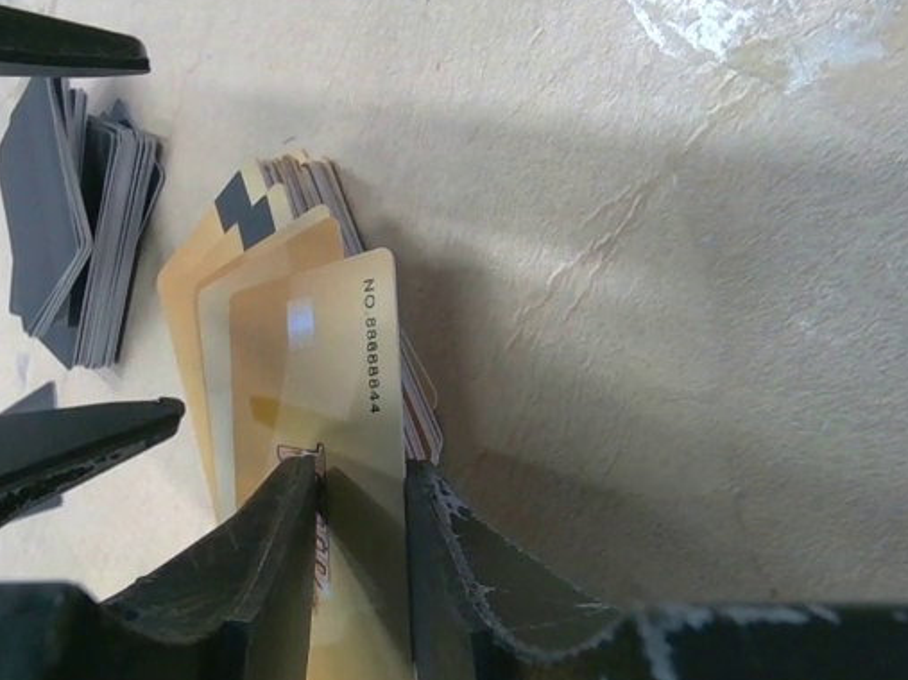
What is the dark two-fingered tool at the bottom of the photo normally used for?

Gripping and picking up objects

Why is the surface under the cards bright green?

The surface isn't green; it is a beige or greyish tan colour.

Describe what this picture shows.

Dark gripper fingers are positioned at a stack of gold-coloured cards on a textured beige surface, with a stack of dark grey cards to the left.

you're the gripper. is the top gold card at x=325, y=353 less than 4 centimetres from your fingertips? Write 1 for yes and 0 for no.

1

